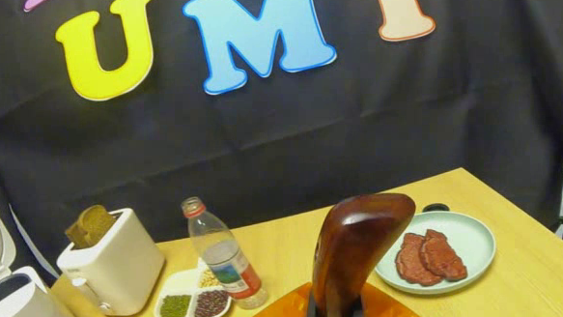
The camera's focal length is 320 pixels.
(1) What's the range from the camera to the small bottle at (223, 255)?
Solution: 0.418 m.
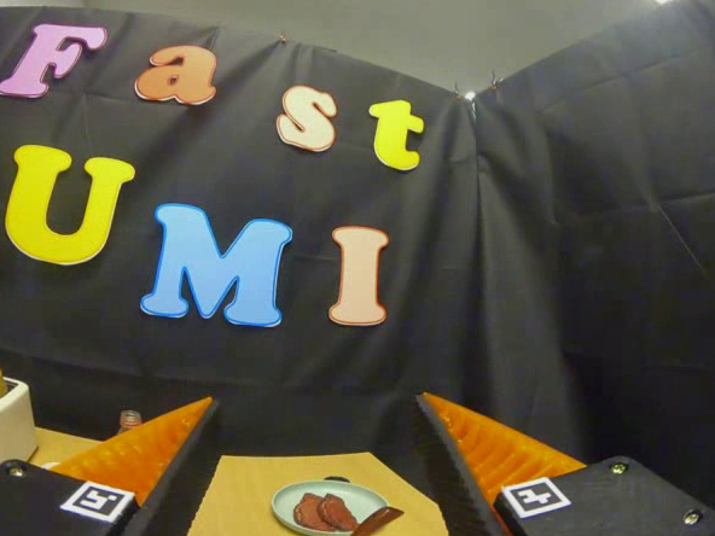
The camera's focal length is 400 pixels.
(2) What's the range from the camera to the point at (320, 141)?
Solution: 1.095 m.
